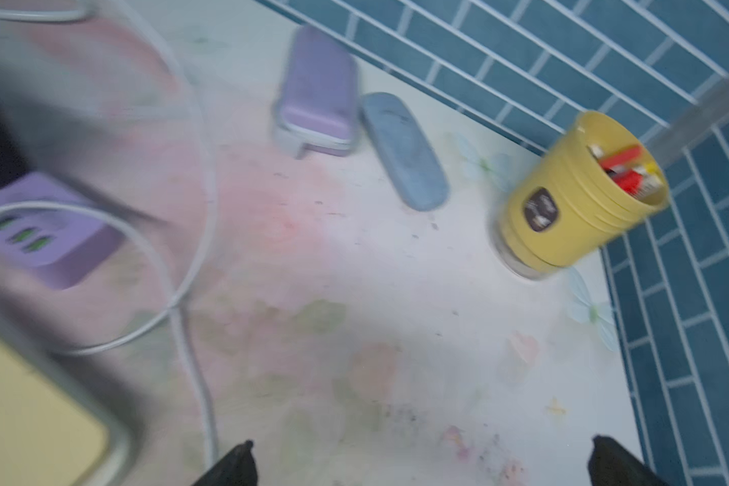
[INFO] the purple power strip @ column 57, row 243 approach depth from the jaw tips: 14.1 centimeters.
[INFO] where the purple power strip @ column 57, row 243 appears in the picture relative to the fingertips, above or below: Above.
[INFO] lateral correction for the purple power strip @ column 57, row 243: Left.
